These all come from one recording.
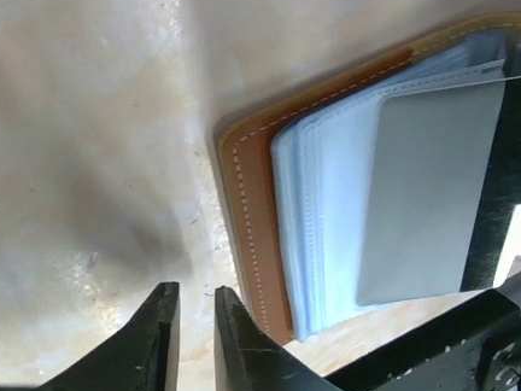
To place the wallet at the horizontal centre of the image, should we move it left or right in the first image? left
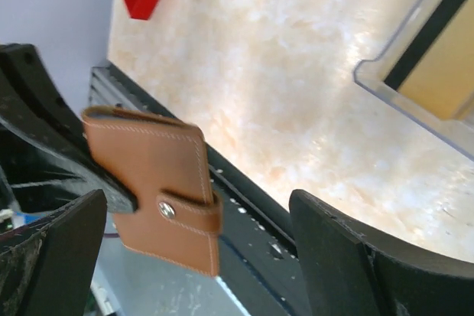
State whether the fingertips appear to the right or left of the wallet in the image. right
